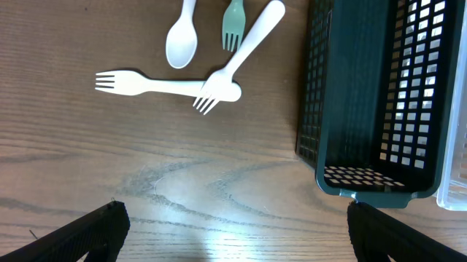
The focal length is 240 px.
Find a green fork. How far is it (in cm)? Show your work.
Location: (234, 14)
Endpoints: (222, 25), (244, 25)
Apparent size = 244 - 222 = 22 px
True size ≈ 2.5 cm
Distance = focal length * true size / apparent size = 240 * 2.5 / 22 = 27.3 cm
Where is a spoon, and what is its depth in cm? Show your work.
Location: (182, 38)
Endpoints: (168, 34), (195, 34)
Apparent size = 195 - 168 = 27 px
True size ≈ 3.0 cm
Distance = focal length * true size / apparent size = 240 * 3.0 / 27 = 26.7 cm
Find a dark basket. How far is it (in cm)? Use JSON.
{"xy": [383, 42], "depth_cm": 29.7}
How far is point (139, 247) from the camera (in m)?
0.279
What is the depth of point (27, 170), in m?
0.255
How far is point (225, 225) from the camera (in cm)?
29.1
